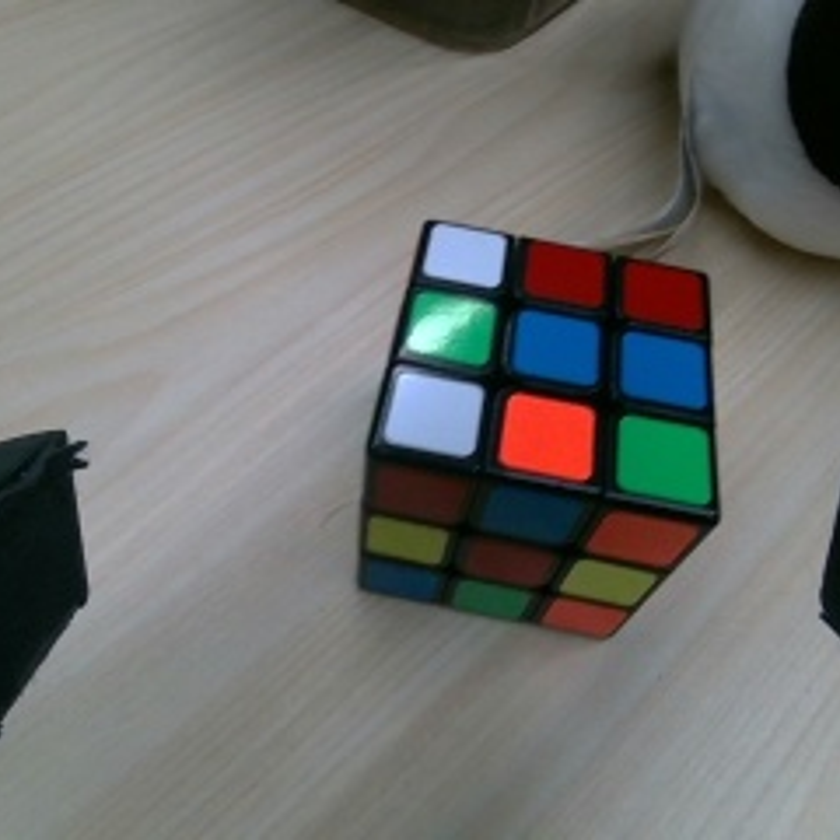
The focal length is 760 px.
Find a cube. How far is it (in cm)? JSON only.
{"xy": [544, 460], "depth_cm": 12.0}
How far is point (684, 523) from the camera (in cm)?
11.8
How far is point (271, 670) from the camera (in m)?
0.16
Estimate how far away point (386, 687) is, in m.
0.15
